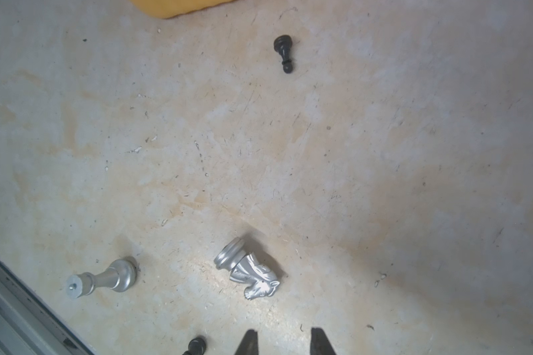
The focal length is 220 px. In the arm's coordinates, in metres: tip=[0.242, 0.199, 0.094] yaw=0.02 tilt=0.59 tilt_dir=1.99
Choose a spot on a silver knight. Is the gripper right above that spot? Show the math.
Silver knight: at (247, 271)
Where the gripper would land: (313, 279)
Error right in the picture ≈ -0.048 m
Error up in the picture ≈ 0.006 m
Picture right, in the arm's axes = (cos(yaw), sin(yaw)) = (cos(0.02), sin(0.02)) = (1.000, 0.020)
Picture up, in the arm's axes = (-sin(yaw), cos(yaw)) = (-0.020, 1.000)
Move = error right · picture right + error up · picture up = -0.048 · (1.000, 0.020) + 0.006 · (-0.020, 1.000) = (-0.048, 0.005) m
Goal = tip + move = (0.242, 0.199) + (-0.048, 0.005) = (0.194, 0.204) m
Length of the move = √((-0.048)² + 0.005²) = 0.048 m
Lined up (within 0.02 m)? 0.048 ≥ 0.02, so no
